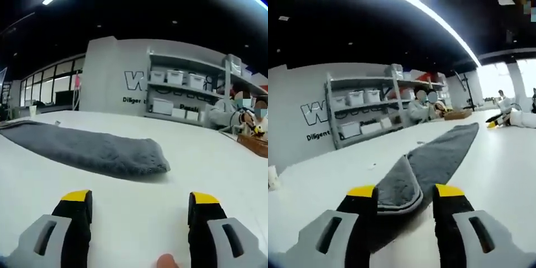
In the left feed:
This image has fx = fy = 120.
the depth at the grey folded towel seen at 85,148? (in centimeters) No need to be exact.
Somewhere near 23 centimeters.
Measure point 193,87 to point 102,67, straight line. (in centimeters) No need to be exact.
The distance is about 212 centimeters.
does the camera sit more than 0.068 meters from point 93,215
yep
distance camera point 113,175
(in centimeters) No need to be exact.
Approximately 17 centimeters.
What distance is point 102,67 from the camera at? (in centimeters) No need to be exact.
I'd say 251 centimeters.
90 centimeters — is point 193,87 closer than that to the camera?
nope
